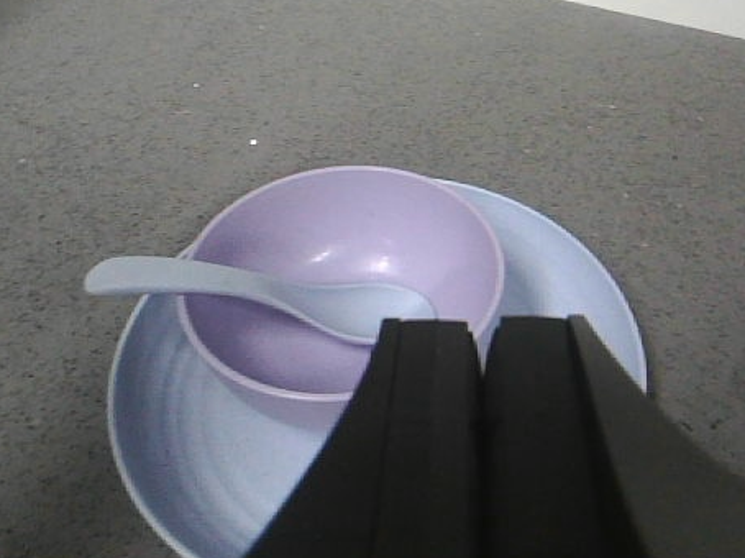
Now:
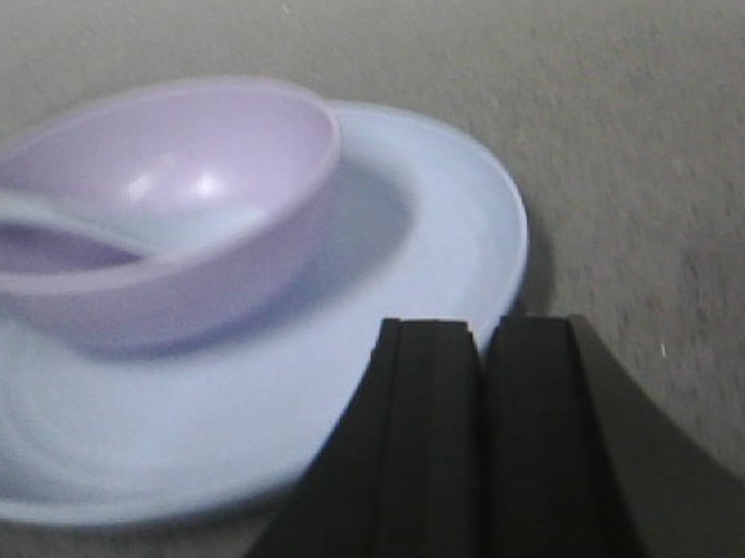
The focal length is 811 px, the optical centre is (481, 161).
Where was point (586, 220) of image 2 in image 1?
[692, 361]
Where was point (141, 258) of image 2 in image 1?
[318, 326]
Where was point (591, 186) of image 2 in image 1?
[702, 322]
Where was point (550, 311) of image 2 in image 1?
hidden
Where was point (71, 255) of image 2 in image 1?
[263, 310]
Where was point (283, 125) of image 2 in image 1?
[448, 221]
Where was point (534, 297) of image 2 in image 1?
hidden
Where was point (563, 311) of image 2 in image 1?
hidden
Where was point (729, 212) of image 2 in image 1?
out of view
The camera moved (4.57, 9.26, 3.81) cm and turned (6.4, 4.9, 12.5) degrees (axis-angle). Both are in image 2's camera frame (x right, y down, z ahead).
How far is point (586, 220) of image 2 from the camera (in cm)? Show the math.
Same point in image 1: (692, 361)
Lens distortion: small
Corrected for the turn = (692, 361) rotated by (-6.4, -4.9, -12.5) degrees = (673, 410)
Disparity in y = 410 − 220 = 190 px
Pixels from centre = 410 − 161 = 249 px
Depth = (focal length × move down − pixels from centre × move ahead) ÷ disparity = (811 × 9.26 − 249 × 3.81) ÷ 190 = (7509.86 − 948.69) ÷ 190 = 6561.17 ÷ 190 = 34.5 cm
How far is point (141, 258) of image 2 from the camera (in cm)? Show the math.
Same point in image 1: (318, 326)
Lens distortion: small
Corrected for the turn = (318, 326) rotated by (-6.4, -4.9, -12.5) degrees = (291, 468)
Disparity in y = 468 − 258 = 210 px
Pixels from centre = 468 − 161 = 307 px
Depth = (focal length × move down − pixels from centre × move ahead) ÷ disparity = (811 × 9.26 − 307 × 3.81) ÷ 210 = (7509.86 − 1169.67) ÷ 210 = 6340.19 ÷ 210 = 30.2 cm
